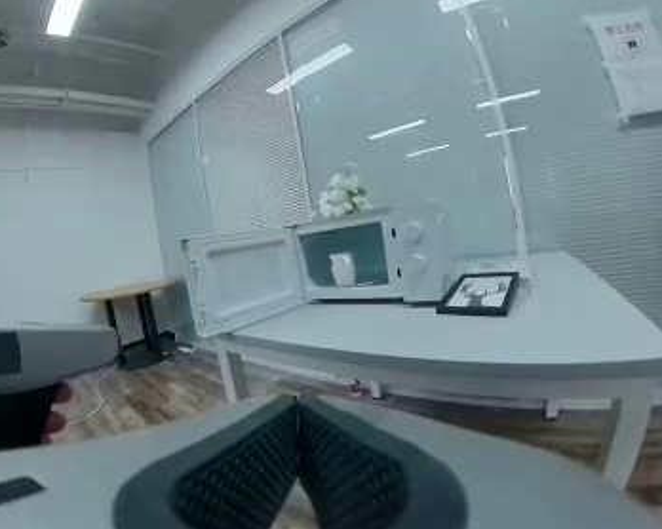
Find the distance between the point at (156, 33) and the camera. In m, please. -> 2.31
how far away is the point at (160, 48) from the camera in this shot
In m, please. -> 2.35
Depth of the point at (434, 177) from the viewer (m)? -> 1.31
